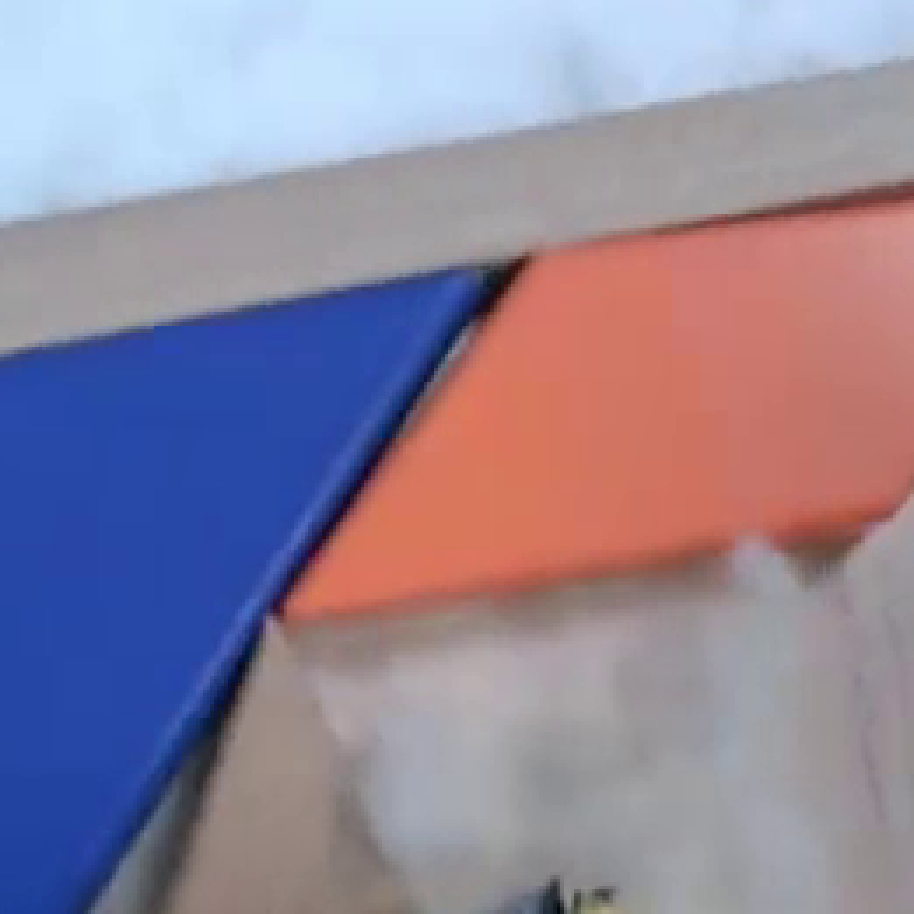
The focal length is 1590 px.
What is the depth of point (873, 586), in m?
0.127
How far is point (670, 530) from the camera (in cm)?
12.1
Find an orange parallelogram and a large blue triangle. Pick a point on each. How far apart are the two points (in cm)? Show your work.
Orange parallelogram: at (670, 397), depth ~ 12.1 cm
Large blue triangle: at (85, 513), depth ~ 11.5 cm
Difference across the image ~ 4.4 cm
Depth difference = 12.1 - 11.5 = 0.6 cm
Straight-line distance = sqrt(difference across the image**2 + depth difference**2) = sqrt(4.4**2 + 0.6**2) = 4.4 cm
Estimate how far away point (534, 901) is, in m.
0.120
